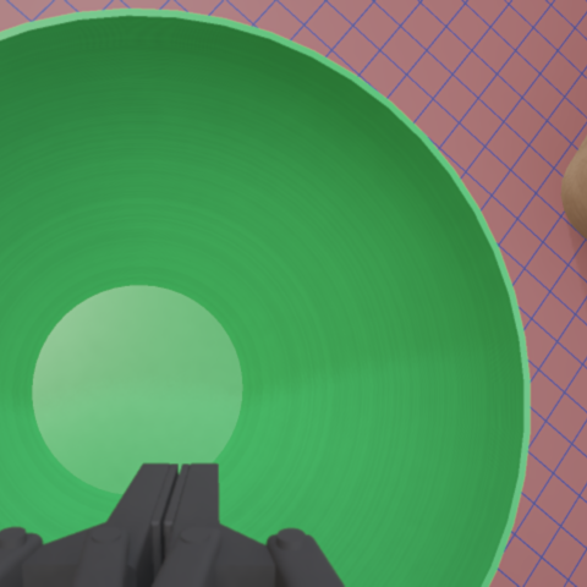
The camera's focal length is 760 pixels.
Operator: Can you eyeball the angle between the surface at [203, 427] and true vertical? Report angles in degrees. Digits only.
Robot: 90
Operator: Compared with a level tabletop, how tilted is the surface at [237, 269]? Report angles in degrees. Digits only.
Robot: 49
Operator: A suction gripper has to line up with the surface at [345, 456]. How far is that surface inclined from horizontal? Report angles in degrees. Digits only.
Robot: 55
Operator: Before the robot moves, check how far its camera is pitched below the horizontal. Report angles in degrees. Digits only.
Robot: 72
